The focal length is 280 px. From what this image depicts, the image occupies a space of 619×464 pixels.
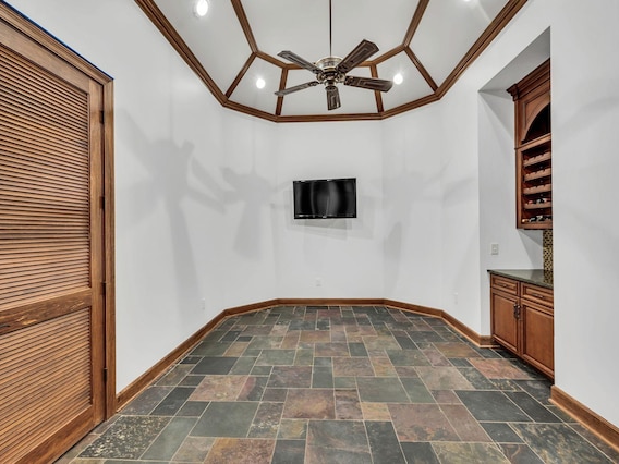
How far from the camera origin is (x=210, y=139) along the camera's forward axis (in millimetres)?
3721

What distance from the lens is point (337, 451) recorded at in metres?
1.65

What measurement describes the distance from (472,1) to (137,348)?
4262mm

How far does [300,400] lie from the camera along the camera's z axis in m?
2.15

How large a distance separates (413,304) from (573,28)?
3.49m

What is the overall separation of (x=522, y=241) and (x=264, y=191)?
11.7 ft

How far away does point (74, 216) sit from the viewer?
1.76 metres

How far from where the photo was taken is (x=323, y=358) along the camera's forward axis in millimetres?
2816

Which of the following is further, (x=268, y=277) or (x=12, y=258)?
(x=268, y=277)

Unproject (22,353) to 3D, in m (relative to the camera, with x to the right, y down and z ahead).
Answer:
(-1.51, 0.64, 1.46)

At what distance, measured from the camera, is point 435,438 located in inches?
68.6

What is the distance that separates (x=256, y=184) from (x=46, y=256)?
10.3 ft

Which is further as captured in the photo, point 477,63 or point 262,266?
point 262,266

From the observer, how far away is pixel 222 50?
10.8 ft

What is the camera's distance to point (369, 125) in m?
4.69

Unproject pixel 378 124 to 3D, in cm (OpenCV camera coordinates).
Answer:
(117, -181, 468)

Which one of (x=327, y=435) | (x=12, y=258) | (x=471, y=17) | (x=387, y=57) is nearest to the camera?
(x=12, y=258)

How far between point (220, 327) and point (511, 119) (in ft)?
14.3

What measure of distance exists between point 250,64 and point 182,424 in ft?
13.0

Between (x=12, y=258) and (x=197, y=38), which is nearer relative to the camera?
(x=12, y=258)

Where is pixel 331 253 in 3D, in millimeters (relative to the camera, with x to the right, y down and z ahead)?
(380, 363, 4723)

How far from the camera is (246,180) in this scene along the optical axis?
14.5ft

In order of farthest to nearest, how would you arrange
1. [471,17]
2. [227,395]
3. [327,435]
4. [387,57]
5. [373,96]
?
[373,96], [387,57], [471,17], [227,395], [327,435]
